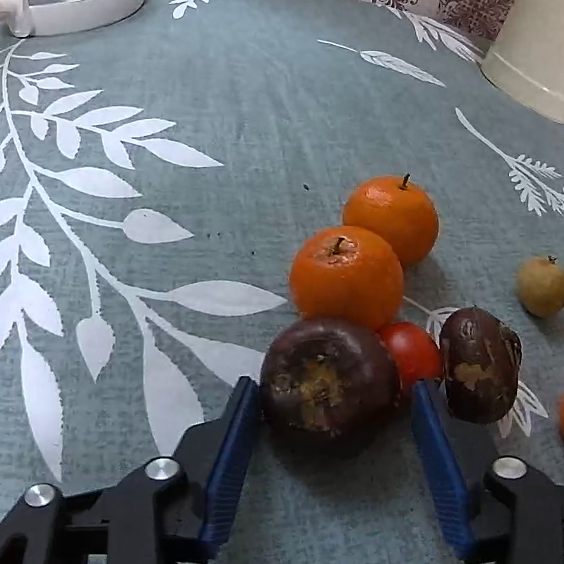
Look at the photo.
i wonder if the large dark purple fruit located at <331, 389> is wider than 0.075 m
Nope

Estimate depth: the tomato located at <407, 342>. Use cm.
Somewhere near 13.0 cm.

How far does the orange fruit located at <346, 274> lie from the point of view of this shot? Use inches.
Roughly 5.3 in.

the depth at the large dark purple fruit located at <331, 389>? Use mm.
That's 111 mm.

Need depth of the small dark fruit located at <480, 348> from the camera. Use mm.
The camera is 124 mm from the small dark fruit located at <480, 348>.

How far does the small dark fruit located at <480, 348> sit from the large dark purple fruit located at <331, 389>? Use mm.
The distance is about 49 mm.

